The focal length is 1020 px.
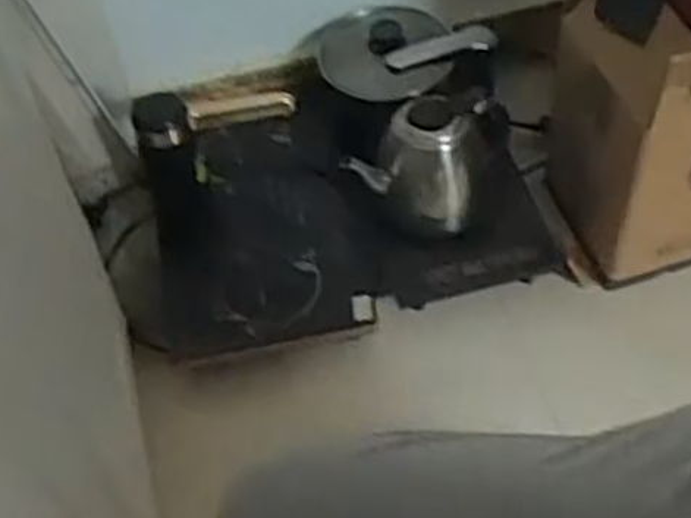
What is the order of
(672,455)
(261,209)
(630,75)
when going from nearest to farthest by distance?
(672,455) < (630,75) < (261,209)

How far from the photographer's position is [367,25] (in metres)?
1.287

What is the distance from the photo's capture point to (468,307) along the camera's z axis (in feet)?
3.949

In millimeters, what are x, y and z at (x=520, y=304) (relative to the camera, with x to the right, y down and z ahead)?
(210, 55, 1224)

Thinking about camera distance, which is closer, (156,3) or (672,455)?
(672,455)

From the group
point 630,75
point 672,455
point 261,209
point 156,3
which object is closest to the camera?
point 672,455

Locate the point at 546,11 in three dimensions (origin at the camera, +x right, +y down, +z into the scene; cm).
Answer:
(28.6, -35.3, 145.2)

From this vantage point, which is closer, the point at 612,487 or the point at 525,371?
the point at 612,487

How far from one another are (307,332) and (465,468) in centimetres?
66.7

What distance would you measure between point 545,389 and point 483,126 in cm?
33.0

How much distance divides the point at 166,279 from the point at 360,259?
222 mm

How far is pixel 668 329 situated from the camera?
128.2 centimetres

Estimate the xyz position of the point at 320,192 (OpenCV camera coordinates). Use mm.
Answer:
(-30, -80, 1247)

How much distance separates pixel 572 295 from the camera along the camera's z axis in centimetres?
123.5

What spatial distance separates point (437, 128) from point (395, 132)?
0.166ft

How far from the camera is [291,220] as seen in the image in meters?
1.211

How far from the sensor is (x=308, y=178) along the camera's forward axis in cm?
127.0

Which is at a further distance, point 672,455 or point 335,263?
point 335,263

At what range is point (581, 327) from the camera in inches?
49.17

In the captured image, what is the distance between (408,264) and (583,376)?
27.0cm

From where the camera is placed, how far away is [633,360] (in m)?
1.273

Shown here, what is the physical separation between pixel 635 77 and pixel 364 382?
1.501 feet

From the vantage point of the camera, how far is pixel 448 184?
118.0 cm
